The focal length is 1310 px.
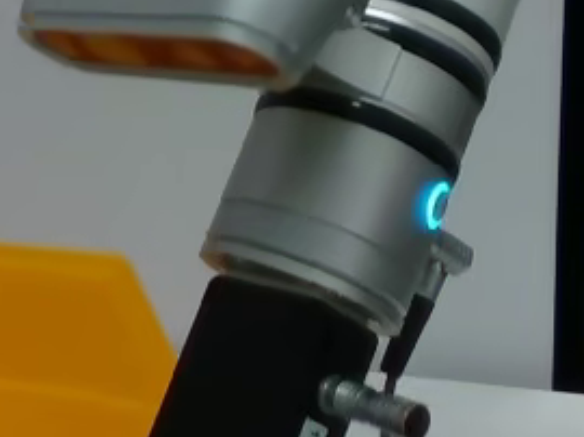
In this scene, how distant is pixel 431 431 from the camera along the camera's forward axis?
2.444ft

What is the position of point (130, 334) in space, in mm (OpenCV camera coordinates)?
(-69, 50, 565)

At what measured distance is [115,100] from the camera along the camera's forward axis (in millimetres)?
877

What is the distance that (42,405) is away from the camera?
1.908ft

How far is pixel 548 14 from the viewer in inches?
32.32

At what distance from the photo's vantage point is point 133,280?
22.17 inches

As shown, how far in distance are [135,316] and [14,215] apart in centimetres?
36.8

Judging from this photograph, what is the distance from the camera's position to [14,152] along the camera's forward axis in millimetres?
897

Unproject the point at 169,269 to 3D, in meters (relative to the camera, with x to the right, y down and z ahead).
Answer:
(-0.082, 0.035, 0.891)

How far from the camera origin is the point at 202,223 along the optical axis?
881 millimetres

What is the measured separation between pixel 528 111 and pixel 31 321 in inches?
14.93

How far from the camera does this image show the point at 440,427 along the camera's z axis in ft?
2.476

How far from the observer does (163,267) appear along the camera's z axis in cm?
89.2

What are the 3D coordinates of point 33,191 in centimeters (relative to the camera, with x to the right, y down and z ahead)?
(-17.8, -1.8, 90.0)

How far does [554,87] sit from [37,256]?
0.382 m

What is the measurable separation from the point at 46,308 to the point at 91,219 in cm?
32.1
